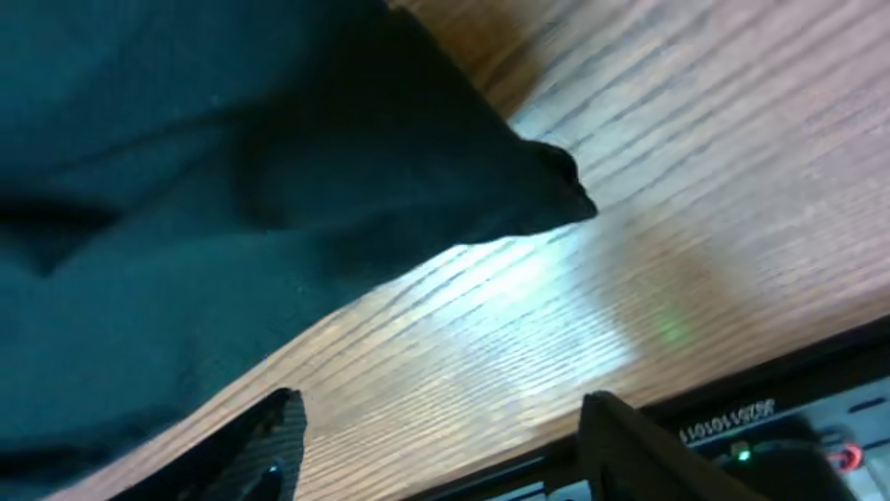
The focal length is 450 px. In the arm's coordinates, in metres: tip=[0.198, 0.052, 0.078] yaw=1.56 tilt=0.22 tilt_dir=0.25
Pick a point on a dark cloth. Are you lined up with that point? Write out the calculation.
Dark cloth: at (257, 150)
Where the gripper would land: (429, 212)
Gap right in the picture ≈ -0.055 m
Gap up in the picture ≈ 0.021 m
Picture right, in the arm's axes = (cos(yaw), sin(yaw)) = (cos(1.56), sin(1.56)) = (0.011, 1.000)
Picture up, in the arm's axes = (-sin(yaw), cos(yaw)) = (-1.000, 0.011)
Move = gap right × picture right + gap up × picture up = -0.055 × (0.011, 1.000) + 0.021 × (-1.000, 0.011) = (-0.022, -0.055) m
New position = tip + move = (0.198, 0.052) + (-0.022, -0.055) = (0.176, -0.003) m
Length of the move = √((-0.022)² + (-0.055)²) = 0.059 m
Lined up (within 0.02 m)? 0.059 ≥ 0.02, so no
